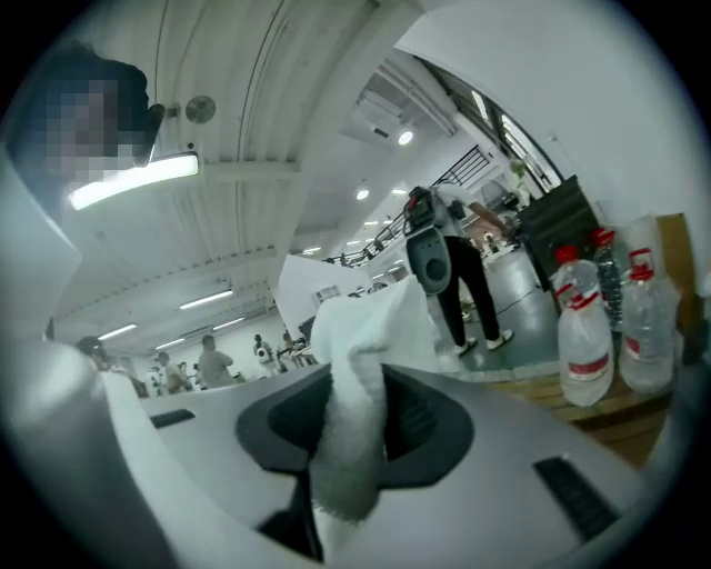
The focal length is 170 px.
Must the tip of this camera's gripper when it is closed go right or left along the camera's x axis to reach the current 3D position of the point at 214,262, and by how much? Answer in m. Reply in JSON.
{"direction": "left", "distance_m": 2.482}

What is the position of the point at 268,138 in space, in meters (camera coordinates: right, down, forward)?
(-0.845, -1.407, 1.232)

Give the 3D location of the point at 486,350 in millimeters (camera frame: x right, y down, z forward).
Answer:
(1110, 581, 1146)

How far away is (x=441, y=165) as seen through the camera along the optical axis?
5.202 meters

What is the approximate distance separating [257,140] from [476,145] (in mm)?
6674

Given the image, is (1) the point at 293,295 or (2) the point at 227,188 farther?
(1) the point at 293,295

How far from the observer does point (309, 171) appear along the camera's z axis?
1632mm

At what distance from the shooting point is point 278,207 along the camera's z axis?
2215mm

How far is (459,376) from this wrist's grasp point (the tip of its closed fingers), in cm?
143.4

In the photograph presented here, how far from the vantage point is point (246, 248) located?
2705 mm

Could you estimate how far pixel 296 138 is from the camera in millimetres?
1382

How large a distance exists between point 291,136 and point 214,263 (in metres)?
2.458

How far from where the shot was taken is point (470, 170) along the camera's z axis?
4.508m

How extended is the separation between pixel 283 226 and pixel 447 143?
6525 millimetres

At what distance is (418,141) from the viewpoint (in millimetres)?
4970

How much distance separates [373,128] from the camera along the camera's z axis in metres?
3.590

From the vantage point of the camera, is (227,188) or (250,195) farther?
(250,195)

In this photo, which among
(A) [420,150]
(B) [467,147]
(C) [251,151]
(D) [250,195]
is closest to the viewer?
(C) [251,151]

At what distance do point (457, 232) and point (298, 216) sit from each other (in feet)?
6.577

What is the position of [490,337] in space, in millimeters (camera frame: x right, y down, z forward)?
(1092, 446, 1095)

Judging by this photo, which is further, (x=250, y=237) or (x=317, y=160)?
(x=250, y=237)

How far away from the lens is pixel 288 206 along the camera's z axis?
2.140 m

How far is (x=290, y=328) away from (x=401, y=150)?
7.426m

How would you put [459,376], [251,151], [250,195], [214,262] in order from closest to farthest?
[459,376], [251,151], [250,195], [214,262]

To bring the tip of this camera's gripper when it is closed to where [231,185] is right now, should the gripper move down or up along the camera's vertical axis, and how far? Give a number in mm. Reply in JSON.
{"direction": "up", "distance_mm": 1142}

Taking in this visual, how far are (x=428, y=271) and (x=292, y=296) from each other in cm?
439.5

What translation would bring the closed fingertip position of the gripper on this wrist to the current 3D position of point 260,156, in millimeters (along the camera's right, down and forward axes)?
(-976, -1368, 1264)
